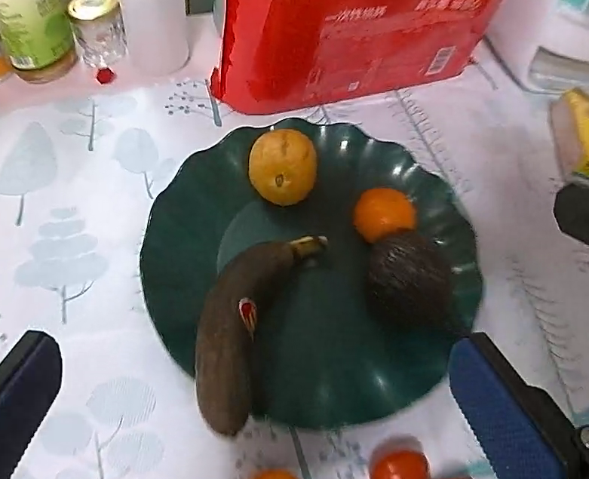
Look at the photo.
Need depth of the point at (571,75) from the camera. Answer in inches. 17.6 in
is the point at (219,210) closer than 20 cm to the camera No
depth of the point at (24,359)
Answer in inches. 3.5 in
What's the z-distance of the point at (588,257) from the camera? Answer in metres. 0.366 m
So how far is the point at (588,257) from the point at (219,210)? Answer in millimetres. 331 mm
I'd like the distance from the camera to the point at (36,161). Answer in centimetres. 35.5 cm
